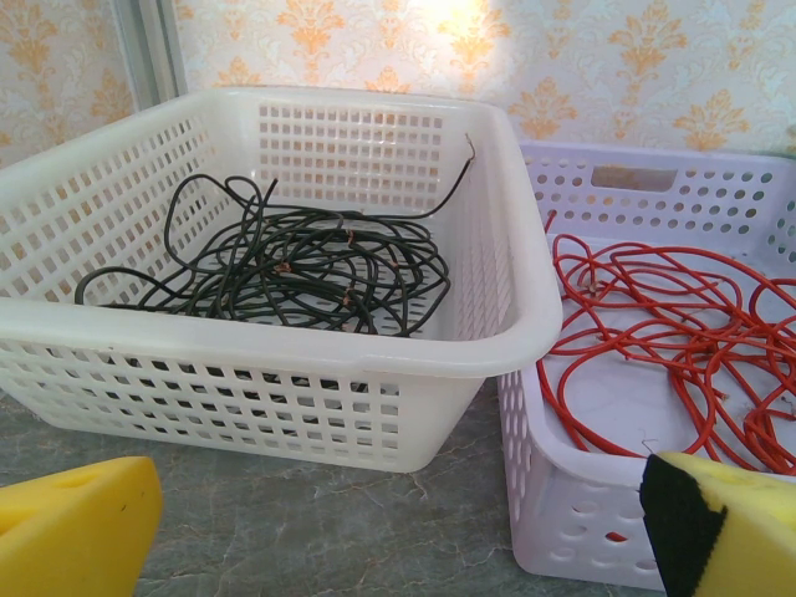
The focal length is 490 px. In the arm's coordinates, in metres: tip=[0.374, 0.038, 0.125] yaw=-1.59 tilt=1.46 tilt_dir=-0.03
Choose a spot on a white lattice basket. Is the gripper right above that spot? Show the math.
White lattice basket: pixel (312, 361)
Spot straight below the gripper: below the image
Gap right in the image ≈ -0.024 m
Gap up in the image ≈ 0.049 m
Image right, in the arm's axes = (cos(yaw), sin(yaw)) = (cos(-1.59), sin(-1.59)) = (-0.019, -1.000)
Image up, in the arm's axes = (-sin(yaw), cos(yaw)) = (1.000, -0.019)
Move = gap right × image right + gap up × image up = -0.024 × (-0.019, -1.000) + 0.049 × (1.000, -0.019) = (0.049, 0.023) m
New position = tip + move = (0.374, 0.038) + (0.049, 0.023) = (0.423, 0.061) m
Length of the move = √(0.049² + 0.023²) = 0.054 m
Lined up (within 0.02 m)? 0.054 ≥ 0.02, so no
